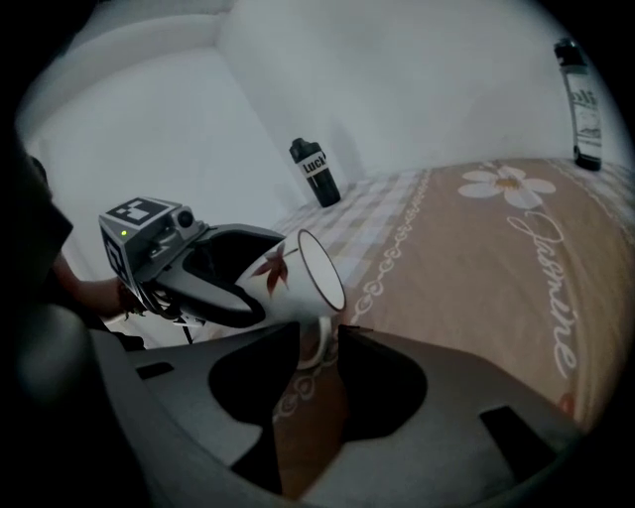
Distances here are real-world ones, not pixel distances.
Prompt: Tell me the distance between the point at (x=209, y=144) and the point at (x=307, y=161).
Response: That's roughly 45.9 centimetres.

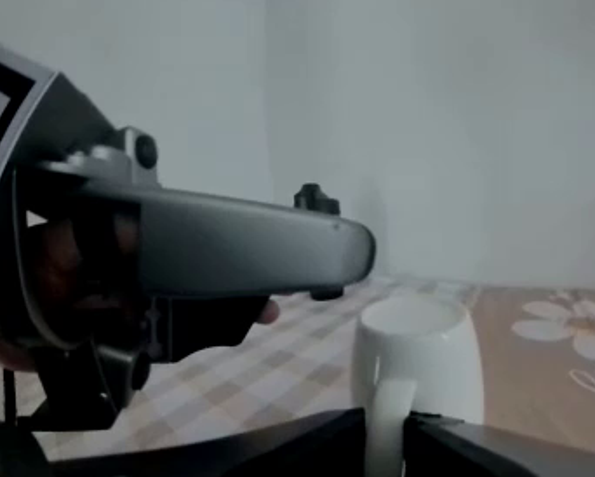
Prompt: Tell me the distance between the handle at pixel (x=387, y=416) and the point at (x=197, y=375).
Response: That's roughly 26.3 centimetres.

